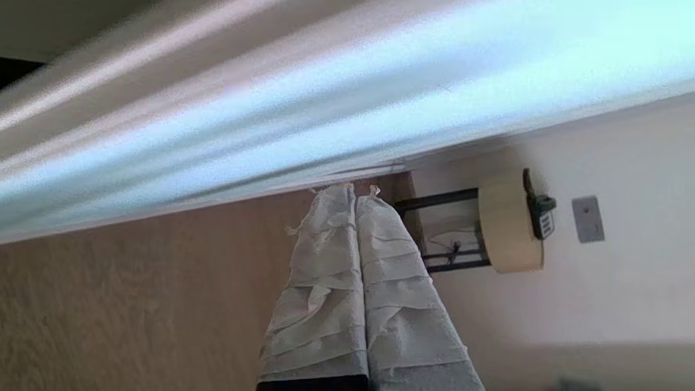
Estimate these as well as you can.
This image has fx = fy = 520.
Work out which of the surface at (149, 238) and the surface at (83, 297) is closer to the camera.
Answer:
The surface at (83, 297) is in front.
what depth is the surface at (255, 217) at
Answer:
About 1.498 metres from the camera.
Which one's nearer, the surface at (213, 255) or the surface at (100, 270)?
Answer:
The closer one is the surface at (100, 270).
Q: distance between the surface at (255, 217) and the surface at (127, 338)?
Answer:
approx 0.574 metres
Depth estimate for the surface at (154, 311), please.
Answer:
Its depth is about 1.079 metres.
